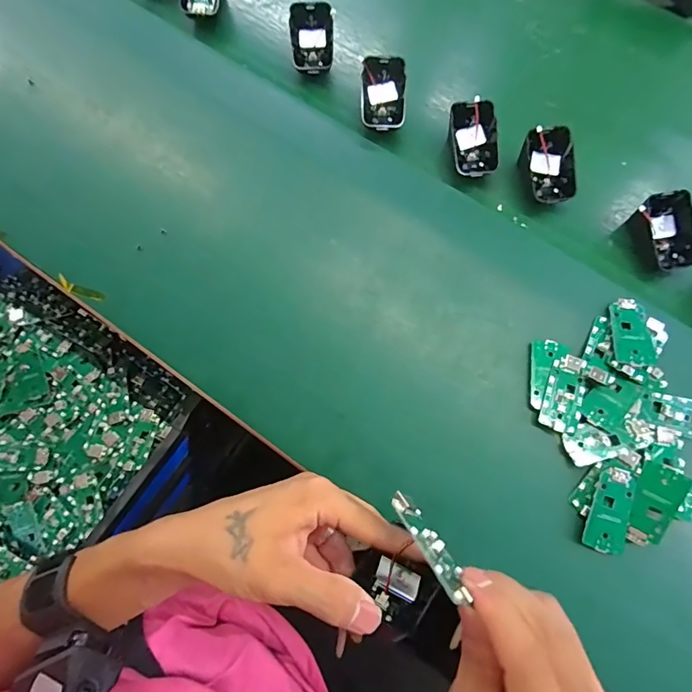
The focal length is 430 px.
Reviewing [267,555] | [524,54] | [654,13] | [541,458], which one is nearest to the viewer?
[267,555]

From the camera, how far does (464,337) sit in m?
0.380

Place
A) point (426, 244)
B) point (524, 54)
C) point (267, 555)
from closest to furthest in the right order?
point (267, 555)
point (426, 244)
point (524, 54)

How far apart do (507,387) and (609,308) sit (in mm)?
121

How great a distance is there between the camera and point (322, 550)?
0.931ft

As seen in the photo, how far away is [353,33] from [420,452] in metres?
0.473

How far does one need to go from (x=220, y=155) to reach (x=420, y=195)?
20.8 centimetres

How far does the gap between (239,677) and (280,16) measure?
2.234 ft

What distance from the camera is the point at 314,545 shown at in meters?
0.286

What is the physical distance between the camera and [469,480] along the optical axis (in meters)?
0.345

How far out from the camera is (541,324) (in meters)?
0.390

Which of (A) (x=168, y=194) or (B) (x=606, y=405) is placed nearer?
(B) (x=606, y=405)

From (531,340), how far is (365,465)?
180 mm

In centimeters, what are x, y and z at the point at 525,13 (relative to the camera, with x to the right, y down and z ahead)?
(21.6, -39.8, 52.3)

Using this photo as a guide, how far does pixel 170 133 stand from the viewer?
45.0 centimetres

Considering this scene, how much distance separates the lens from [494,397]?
365 millimetres

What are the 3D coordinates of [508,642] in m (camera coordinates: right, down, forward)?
(0.072, 0.131, 0.191)

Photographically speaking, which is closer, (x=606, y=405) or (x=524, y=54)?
(x=606, y=405)

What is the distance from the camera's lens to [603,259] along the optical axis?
1.363 ft

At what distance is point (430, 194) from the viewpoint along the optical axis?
1.429ft

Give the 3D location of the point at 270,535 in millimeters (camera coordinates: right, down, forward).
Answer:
(-41, 103, 235)

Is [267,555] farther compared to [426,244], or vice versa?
[426,244]

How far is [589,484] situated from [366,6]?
576mm
